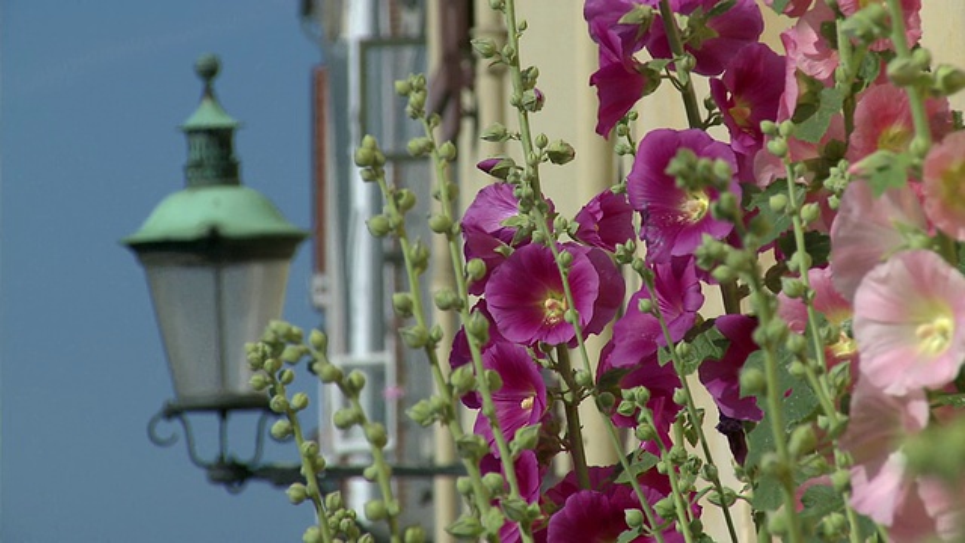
A grasp on the pink flower at (671, 201) requires a jaw opening of about 0.10 m.
The distance from the camera to the magenta flower at (548, 294) is 2.75 m.
The pink flower at (671, 201) appears at a camera distance of 2.70 m.
From the image, the width of the magenta flower at (548, 294) is estimated at 0.11 m.
